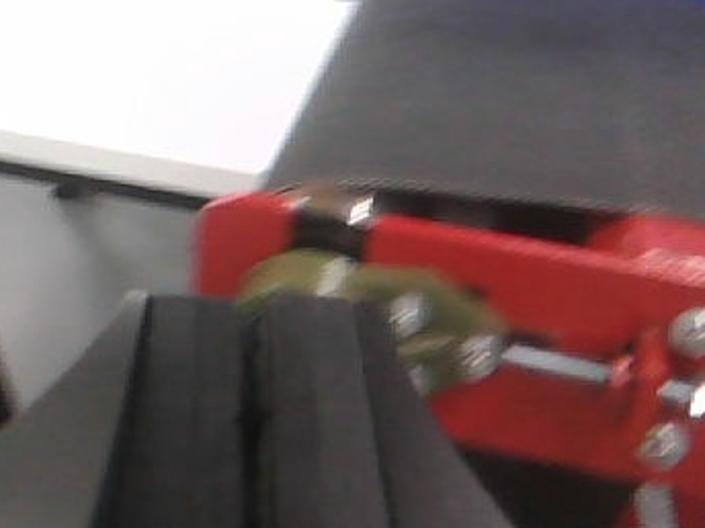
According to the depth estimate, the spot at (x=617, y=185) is 17.8 in from the camera.
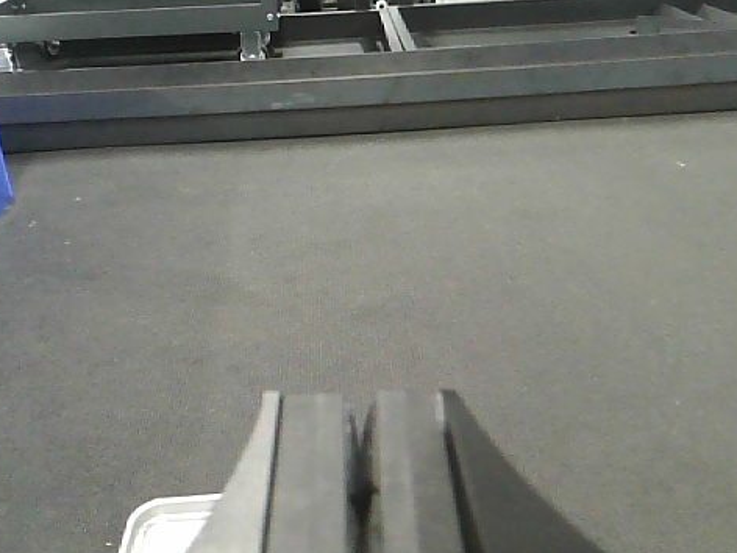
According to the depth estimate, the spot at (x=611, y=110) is 40.3 in from the camera.
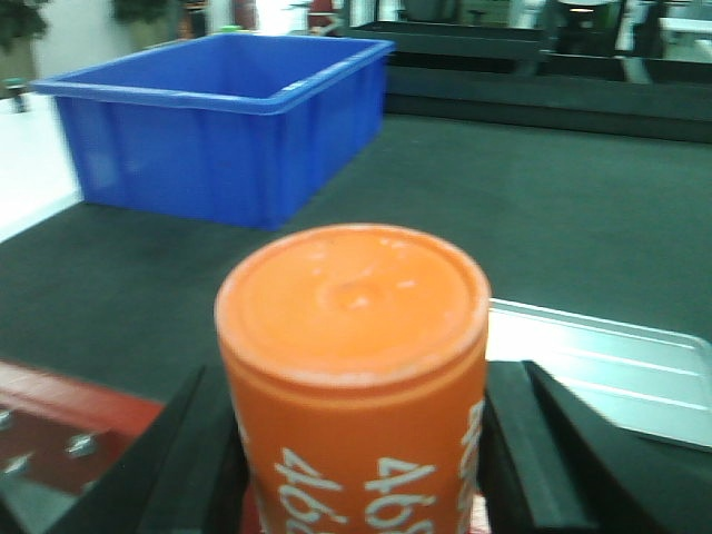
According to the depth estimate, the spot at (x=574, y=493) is 3.0 in from the camera.
